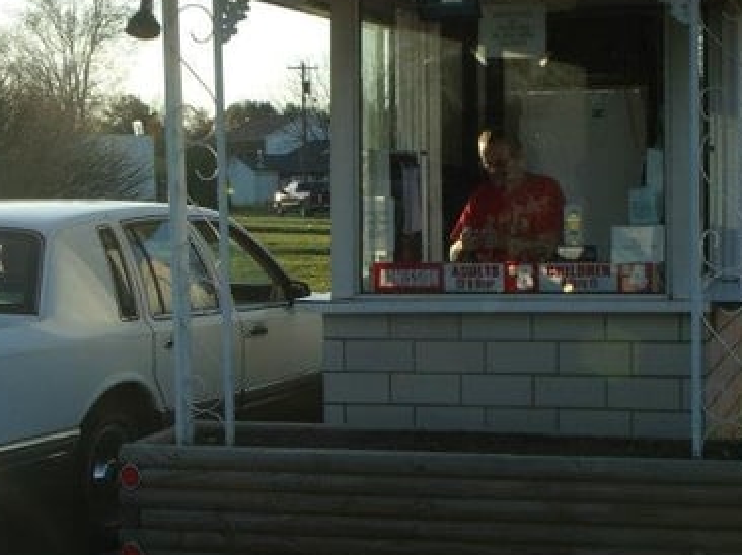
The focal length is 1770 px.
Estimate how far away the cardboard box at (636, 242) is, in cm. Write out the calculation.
Edge pixels: (610, 244), (663, 244)
True span ≈ 23.0 cm
Span in the image = 663 - 610 = 53 px
Distance = focal length · true span / span in the image = 1770 · 23.0 / 53 = 768.1 cm
